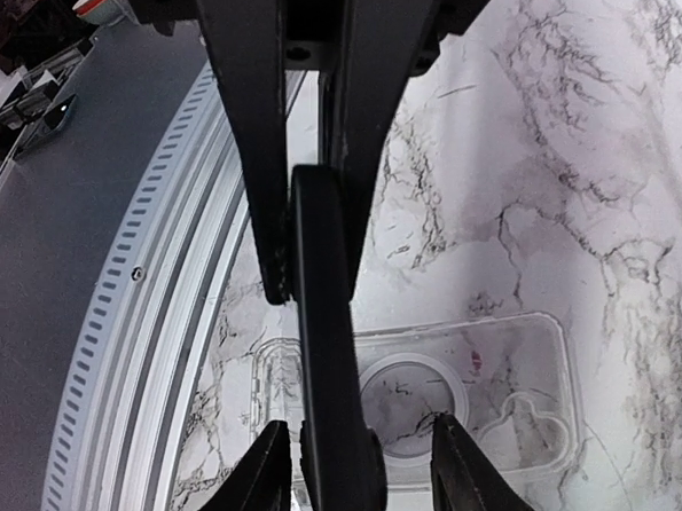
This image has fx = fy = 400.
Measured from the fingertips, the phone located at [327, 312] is 4.6 centimetres away.
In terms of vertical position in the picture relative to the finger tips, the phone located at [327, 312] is further up.
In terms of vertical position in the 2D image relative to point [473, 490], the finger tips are further up.
